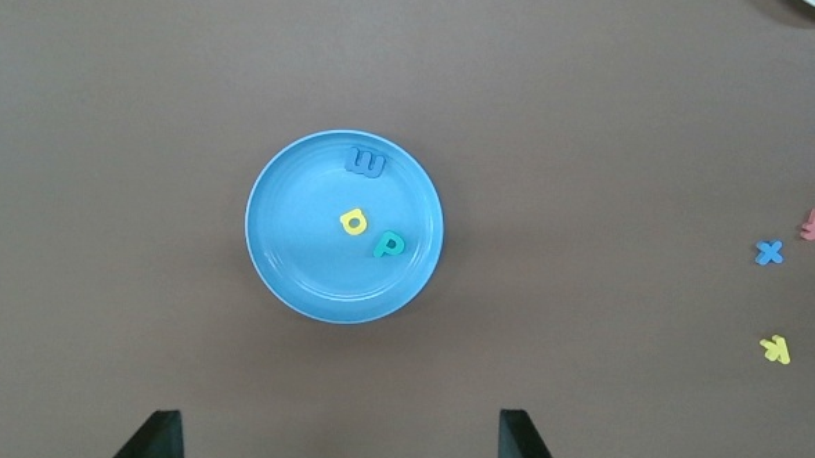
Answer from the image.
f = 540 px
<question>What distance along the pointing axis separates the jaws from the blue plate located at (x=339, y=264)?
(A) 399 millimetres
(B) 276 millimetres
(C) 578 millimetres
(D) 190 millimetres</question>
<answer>(A) 399 millimetres</answer>
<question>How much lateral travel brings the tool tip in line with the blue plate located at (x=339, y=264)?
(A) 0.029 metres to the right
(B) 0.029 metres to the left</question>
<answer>(B) 0.029 metres to the left</answer>
